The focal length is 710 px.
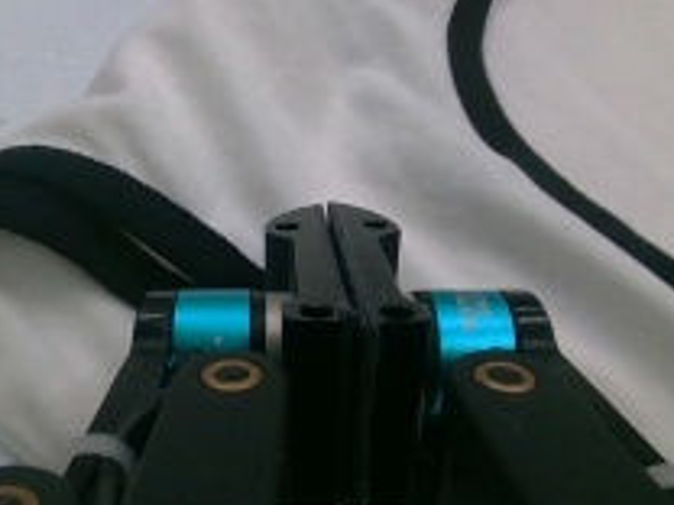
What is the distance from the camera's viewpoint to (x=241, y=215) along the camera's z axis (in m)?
0.121

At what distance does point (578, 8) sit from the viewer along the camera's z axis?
0.571 feet

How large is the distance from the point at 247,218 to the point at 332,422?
0.047 meters

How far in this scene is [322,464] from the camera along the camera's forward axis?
8.5cm

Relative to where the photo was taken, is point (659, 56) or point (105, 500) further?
point (659, 56)

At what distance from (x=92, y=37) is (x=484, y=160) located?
0.293 ft

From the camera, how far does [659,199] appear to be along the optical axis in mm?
146

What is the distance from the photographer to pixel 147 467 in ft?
0.195

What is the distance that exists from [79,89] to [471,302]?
0.099 metres

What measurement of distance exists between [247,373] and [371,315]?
0.64 inches

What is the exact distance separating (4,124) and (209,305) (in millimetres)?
79

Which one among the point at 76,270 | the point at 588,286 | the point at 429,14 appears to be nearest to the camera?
the point at 76,270

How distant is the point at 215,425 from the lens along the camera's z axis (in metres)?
0.066

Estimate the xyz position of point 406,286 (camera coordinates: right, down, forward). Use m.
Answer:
(0.011, 0.005, 0.113)

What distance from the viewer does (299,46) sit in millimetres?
155

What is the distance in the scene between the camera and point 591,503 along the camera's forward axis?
59mm

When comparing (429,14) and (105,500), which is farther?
(429,14)

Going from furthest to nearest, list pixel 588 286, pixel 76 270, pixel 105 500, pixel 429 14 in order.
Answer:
1. pixel 429 14
2. pixel 588 286
3. pixel 76 270
4. pixel 105 500

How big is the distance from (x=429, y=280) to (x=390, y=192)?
26 mm

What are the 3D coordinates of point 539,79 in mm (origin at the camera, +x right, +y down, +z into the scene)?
(44, -38, 160)

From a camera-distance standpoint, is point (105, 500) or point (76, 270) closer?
point (105, 500)

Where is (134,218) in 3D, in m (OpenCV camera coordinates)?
(-0.032, -0.005, 0.109)

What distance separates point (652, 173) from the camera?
15.0 cm
